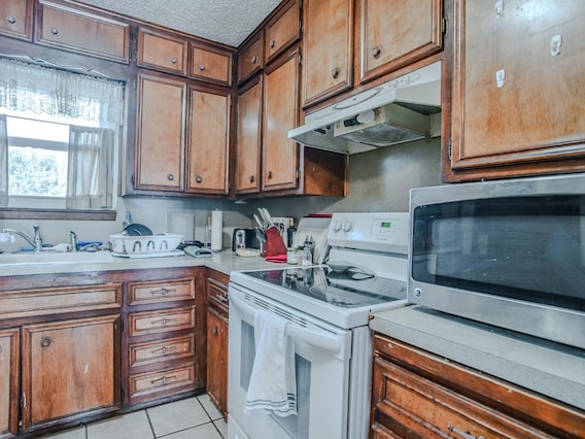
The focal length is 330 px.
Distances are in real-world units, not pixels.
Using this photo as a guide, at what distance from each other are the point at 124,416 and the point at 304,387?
1324mm

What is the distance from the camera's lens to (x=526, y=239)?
77cm

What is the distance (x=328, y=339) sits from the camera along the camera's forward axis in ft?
3.09

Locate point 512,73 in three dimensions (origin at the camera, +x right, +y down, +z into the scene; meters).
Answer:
(0.58, -0.38, 0.89)

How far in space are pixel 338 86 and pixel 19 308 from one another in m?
1.86

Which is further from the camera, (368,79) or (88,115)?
(88,115)

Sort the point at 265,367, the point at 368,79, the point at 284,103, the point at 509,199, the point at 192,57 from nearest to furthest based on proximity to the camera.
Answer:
1. the point at 509,199
2. the point at 265,367
3. the point at 368,79
4. the point at 284,103
5. the point at 192,57

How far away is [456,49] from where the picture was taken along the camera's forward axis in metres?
1.03

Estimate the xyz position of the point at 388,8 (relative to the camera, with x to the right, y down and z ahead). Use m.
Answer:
(0.38, -0.84, 1.33)

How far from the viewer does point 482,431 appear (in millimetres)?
688

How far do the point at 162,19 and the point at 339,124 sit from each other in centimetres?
151

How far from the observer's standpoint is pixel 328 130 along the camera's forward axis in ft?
5.42

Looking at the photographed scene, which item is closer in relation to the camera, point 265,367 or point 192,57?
point 265,367

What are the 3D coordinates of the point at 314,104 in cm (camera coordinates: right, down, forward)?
(11, -60, 173)

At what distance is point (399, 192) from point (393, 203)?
6cm

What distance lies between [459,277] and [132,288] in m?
1.66

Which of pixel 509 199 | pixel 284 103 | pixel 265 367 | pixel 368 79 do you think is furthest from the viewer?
pixel 284 103

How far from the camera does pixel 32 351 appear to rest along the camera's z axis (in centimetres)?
162

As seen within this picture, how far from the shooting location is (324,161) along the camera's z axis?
6.31ft

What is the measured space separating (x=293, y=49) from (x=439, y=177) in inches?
43.6

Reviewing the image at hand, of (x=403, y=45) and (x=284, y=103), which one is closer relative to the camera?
(x=403, y=45)

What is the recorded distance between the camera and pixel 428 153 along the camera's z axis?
151cm

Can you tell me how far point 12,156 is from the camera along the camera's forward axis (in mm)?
2112
